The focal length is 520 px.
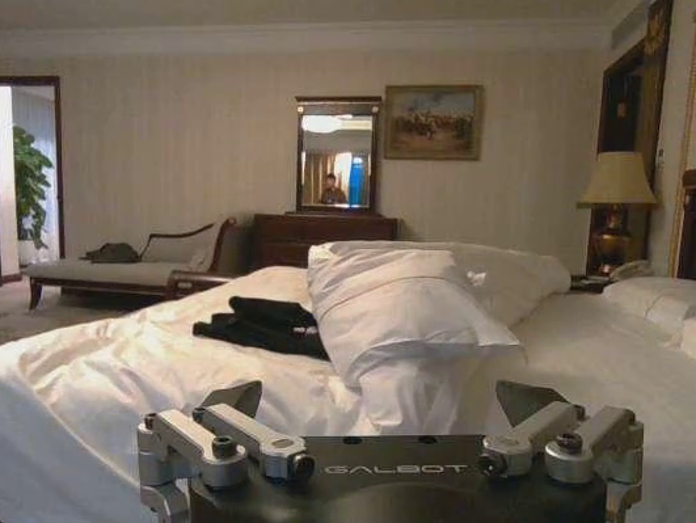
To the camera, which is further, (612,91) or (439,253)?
(612,91)

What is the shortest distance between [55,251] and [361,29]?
11.916 ft

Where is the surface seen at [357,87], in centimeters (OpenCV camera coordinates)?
(7.5, -143.4, 426.7)

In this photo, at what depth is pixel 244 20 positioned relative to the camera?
13.760 ft

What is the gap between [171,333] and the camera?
1205mm

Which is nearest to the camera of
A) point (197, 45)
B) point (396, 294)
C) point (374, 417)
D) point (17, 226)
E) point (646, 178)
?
point (374, 417)

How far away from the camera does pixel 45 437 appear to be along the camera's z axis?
0.909 meters

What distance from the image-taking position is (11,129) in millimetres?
5073

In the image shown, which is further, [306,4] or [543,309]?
[306,4]

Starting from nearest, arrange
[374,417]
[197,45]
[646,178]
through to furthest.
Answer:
[374,417] < [646,178] < [197,45]

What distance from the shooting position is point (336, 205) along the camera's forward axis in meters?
4.364

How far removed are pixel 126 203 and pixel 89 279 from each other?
89.9 cm

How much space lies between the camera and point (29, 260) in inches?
216.41

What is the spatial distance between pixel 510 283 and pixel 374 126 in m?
2.830

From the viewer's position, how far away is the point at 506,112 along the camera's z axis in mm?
4103

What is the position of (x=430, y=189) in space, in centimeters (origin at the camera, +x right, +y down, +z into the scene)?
(67.9, -59.4, 426.0)

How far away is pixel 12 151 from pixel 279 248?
319.0cm

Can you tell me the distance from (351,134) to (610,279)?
7.851ft

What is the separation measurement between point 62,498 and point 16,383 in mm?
225

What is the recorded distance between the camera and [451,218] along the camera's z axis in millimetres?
4255

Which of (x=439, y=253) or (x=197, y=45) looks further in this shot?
(x=197, y=45)

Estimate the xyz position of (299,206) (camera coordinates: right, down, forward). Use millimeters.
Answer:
(-411, -467, 4400)

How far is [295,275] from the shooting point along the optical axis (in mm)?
2355
